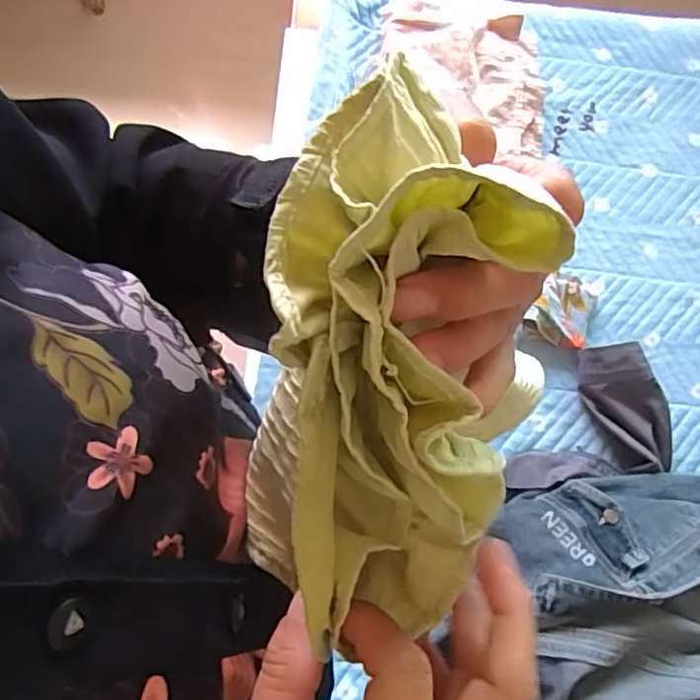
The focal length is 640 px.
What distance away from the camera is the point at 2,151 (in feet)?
0.79

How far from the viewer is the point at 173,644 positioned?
221mm

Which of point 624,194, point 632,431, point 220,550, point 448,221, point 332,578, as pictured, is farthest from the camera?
point 624,194

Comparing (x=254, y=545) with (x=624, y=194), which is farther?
(x=624, y=194)

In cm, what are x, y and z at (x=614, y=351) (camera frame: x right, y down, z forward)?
(35.1, 0.2, 84.3)

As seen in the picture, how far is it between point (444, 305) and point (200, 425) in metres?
0.12

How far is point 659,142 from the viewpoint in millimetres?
1012

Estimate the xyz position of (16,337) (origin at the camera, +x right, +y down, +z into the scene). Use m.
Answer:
(-0.107, -0.004, 0.204)

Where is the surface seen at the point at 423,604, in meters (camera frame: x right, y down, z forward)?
(0.027, 0.092, 0.230)

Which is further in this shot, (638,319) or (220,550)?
(638,319)

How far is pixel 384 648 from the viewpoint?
0.673ft

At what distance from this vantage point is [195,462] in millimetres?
245

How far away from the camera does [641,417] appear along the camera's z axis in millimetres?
842

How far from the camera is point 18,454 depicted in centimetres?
18.9

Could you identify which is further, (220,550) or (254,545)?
(254,545)

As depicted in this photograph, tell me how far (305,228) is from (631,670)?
698 millimetres

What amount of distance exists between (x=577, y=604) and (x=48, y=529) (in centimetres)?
63.0

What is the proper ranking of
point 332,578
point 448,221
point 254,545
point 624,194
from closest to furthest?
1. point 448,221
2. point 332,578
3. point 254,545
4. point 624,194

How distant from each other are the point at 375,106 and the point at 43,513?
0.15m

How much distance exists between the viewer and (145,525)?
0.720 feet

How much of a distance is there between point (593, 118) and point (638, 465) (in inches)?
21.79

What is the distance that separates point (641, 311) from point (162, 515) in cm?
86.3

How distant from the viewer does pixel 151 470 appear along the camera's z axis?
0.23 meters
